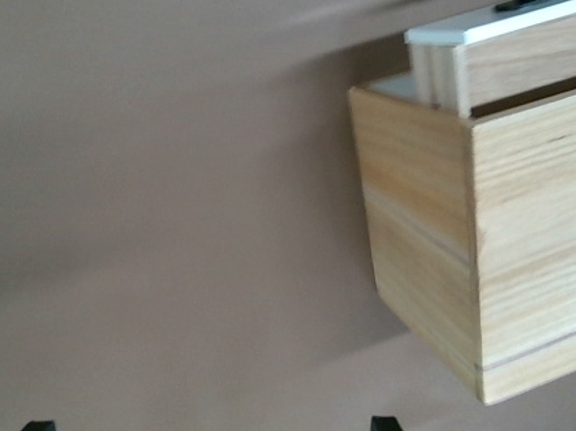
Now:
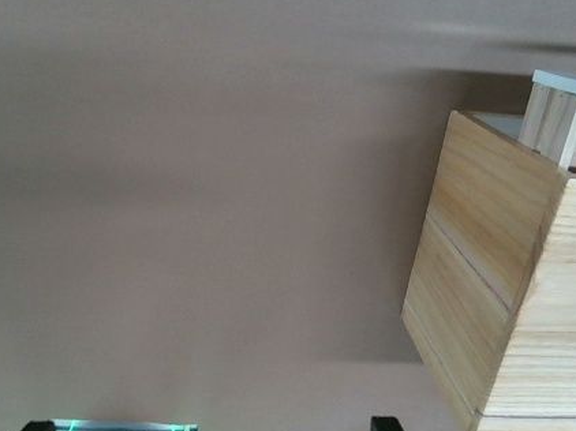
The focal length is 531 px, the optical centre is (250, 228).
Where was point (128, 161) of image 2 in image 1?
[59, 251]
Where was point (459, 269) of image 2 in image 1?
[411, 237]
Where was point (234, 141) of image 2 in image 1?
[154, 193]
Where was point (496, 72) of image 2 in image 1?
[375, 38]
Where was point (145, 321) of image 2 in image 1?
[137, 394]
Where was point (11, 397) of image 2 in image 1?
out of view
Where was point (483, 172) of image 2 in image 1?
[398, 139]
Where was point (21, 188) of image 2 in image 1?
out of view
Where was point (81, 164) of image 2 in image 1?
[13, 272]
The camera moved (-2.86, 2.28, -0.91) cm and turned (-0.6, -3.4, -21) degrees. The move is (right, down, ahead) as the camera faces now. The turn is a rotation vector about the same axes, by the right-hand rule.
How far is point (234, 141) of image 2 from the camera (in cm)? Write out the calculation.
Match in image 1: (154, 193)
Lens distortion: small
With the camera's turn undone = (154, 193) rotated by (0.6, 3.4, 21) degrees = (205, 162)
Shift in x = 205 - 234 = -29 px
Pixels from centre = 205 - 250 = -45 px
Depth = (focal length * move right - pixels from centre * move ahead) / shift = (531 * (-2.86) - (-45) * (-0.91)) / (-29) = (-1518.66 - 40.95) / (-29) = -1559.61 / (-29) = 53.8 cm
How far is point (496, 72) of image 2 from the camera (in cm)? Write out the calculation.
Match in image 1: (375, 38)
Lens distortion: small
With the camera's turn undone = (375, 38) rotated by (0.6, 3.4, 21) degrees = (471, 93)
Shift in x = 471 - 496 = -25 px
Pixels from centre = 471 - 250 = 221 px
Depth = (focal length * move right - pixels from centre * move ahead) / shift = (531 * (-2.86) - 221 * (-0.91)) / (-25) = (-1518.66 - (-201.11)) / (-25) = -1317.55 / (-25) = 52.7 cm
